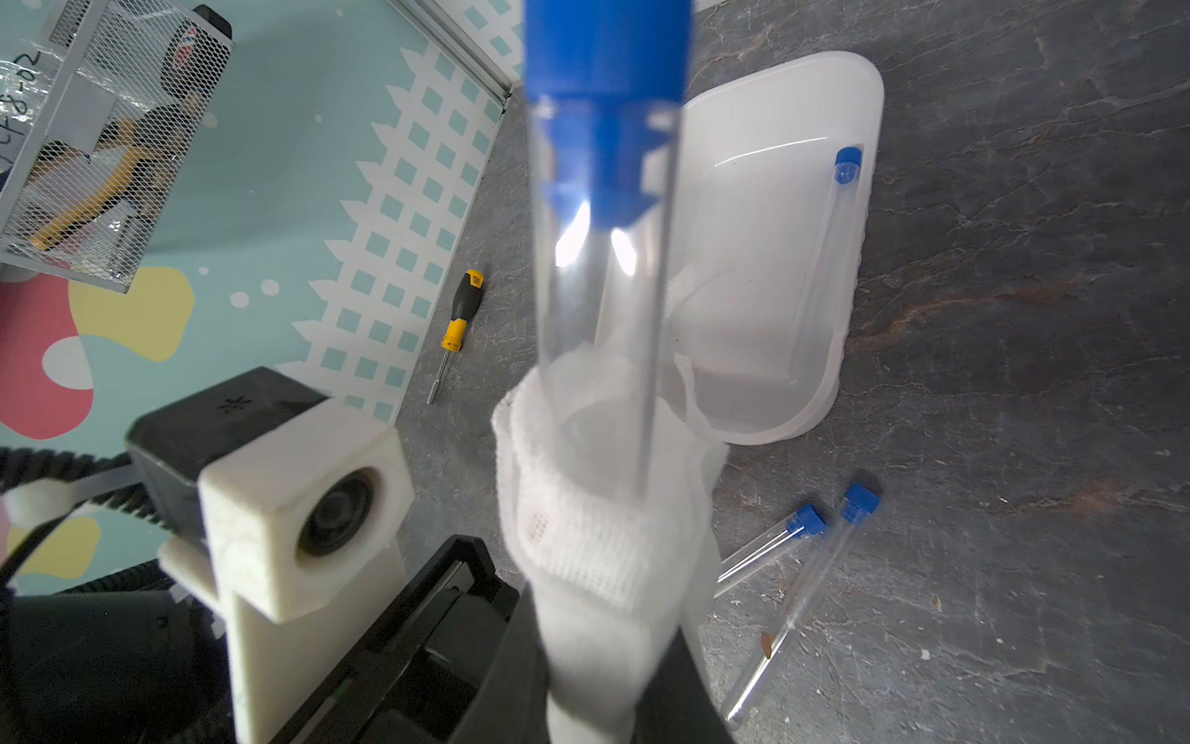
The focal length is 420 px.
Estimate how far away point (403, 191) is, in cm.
67.4
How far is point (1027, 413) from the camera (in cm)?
21.5
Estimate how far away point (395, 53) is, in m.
0.63
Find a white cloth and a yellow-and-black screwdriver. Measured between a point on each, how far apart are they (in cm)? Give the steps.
White cloth: at (617, 564), depth ≈ 6.7 cm
Yellow-and-black screwdriver: at (468, 292), depth ≈ 56.1 cm
Offset in the image plane ≈ 19.9 cm
Depth offset = 56.1 - 6.7 = 49.4 cm
Distance = sqrt(offset in the image plane^2 + depth offset^2) = sqrt(19.9^2 + 49.4^2) = 53.3 cm
